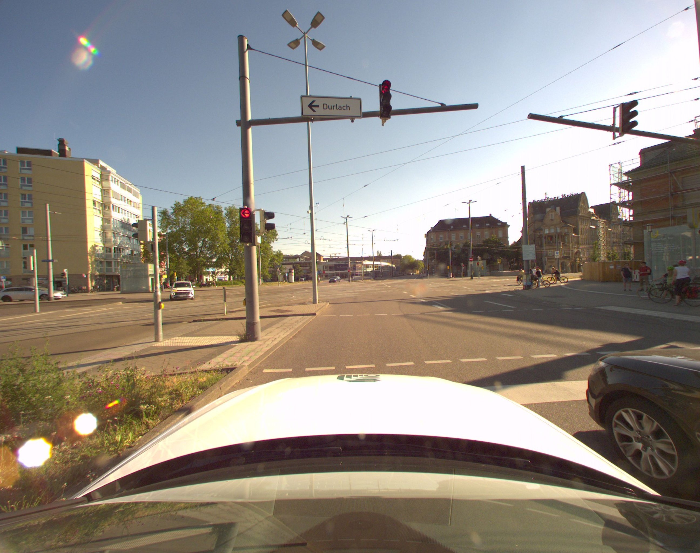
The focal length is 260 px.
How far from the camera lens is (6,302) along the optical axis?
25.4m

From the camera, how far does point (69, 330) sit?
28.9ft

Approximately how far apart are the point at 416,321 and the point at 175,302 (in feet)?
60.3

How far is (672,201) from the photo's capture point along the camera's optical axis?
80.5 feet

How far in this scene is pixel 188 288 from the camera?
21662 millimetres

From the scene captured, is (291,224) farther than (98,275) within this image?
No

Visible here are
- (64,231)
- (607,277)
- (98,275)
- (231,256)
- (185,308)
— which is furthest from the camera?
(231,256)

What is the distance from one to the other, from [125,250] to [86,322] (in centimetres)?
5807

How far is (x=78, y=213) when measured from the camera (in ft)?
148

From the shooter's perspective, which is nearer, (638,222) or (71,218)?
(638,222)

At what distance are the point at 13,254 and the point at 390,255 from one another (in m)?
65.7

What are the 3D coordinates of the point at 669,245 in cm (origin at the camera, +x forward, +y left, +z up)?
(1889, -2272, 209)

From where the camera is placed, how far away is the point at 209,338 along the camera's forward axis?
22.3ft

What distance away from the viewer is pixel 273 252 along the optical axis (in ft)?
244

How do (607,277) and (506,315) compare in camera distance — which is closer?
(506,315)

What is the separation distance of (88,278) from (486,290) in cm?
6188

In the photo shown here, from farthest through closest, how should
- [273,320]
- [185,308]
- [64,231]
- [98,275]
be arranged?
[98,275] → [64,231] → [185,308] → [273,320]

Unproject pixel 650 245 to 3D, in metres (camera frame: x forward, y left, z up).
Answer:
(19.78, -22.32, 2.19)

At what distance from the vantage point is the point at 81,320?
11203mm

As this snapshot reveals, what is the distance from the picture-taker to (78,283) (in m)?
44.9

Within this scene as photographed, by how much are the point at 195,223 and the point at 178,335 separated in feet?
184

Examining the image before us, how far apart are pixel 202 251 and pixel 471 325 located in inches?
2444

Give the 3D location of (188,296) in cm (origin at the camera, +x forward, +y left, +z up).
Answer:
(2158, 1371, -176)
